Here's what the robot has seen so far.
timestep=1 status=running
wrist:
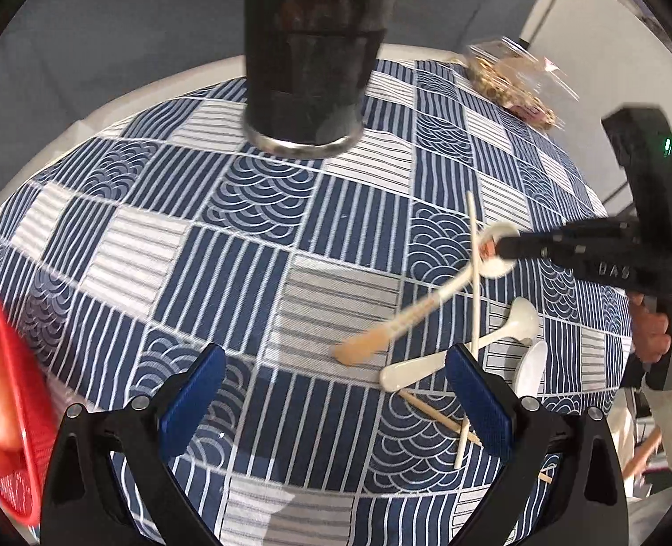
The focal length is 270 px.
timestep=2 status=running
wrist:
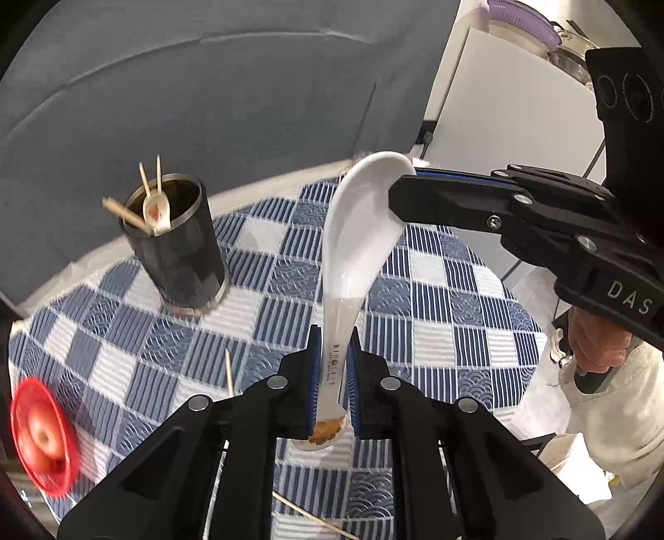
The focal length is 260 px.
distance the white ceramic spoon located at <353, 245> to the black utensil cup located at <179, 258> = 21.8 cm
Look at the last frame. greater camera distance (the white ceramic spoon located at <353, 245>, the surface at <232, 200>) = the surface at <232, 200>
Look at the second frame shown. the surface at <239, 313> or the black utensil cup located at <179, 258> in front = the black utensil cup located at <179, 258>
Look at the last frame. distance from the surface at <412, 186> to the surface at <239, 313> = 30.7 cm
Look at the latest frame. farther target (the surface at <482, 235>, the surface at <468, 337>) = the surface at <482, 235>
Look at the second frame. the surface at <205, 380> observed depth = 26.9 cm
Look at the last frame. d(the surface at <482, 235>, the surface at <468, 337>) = 47.6 cm
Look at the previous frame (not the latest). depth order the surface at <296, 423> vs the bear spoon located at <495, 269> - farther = the bear spoon located at <495, 269>
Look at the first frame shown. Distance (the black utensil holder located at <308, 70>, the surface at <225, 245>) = 12.8 cm
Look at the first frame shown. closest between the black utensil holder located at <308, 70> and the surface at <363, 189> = the black utensil holder located at <308, 70>
